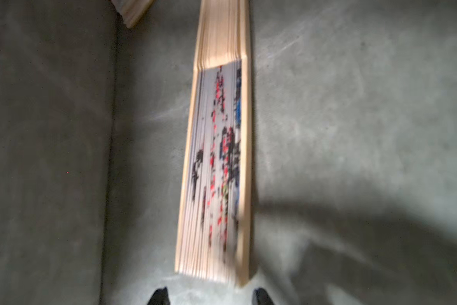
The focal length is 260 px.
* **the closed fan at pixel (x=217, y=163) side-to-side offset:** 4 millimetres to the right
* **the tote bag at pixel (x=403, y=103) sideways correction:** 71 millimetres to the right
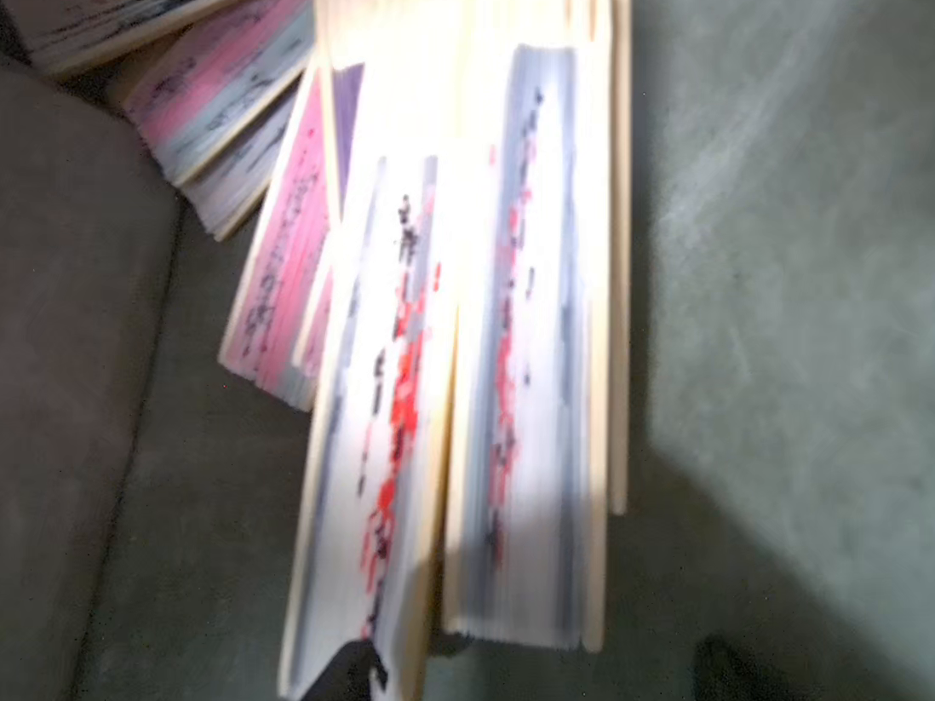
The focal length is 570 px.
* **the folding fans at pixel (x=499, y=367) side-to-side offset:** 7 millimetres to the left
